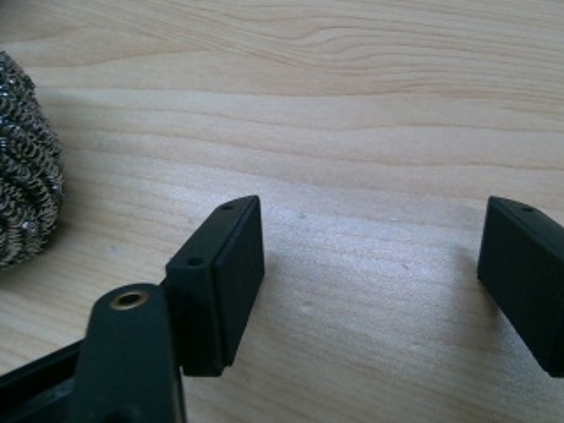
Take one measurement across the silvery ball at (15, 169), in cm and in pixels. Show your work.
Actual size ~ 5.6 cm
Endpoints: (15, 64), (15, 263)
Apparent size = 263 - 64 = 199 px
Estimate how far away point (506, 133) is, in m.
0.13
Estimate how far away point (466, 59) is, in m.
0.15
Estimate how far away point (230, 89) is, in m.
0.14
